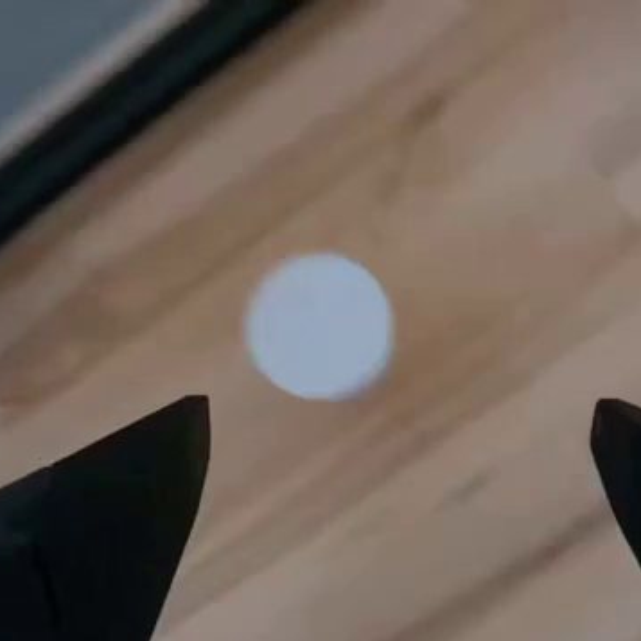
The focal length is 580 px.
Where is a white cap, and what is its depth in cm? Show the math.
Pixel: (318, 320)
Opposite edges: (246, 326), (392, 326)
Apparent span = 392 - 246 = 146 px
Real span ≈ 4.5 cm
Distance from the camera = focal length · real span / apparent span = 580 · 4.5 / 146 = 17.9 cm
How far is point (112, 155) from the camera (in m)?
0.249
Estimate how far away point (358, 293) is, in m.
0.177
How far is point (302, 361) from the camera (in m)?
0.179
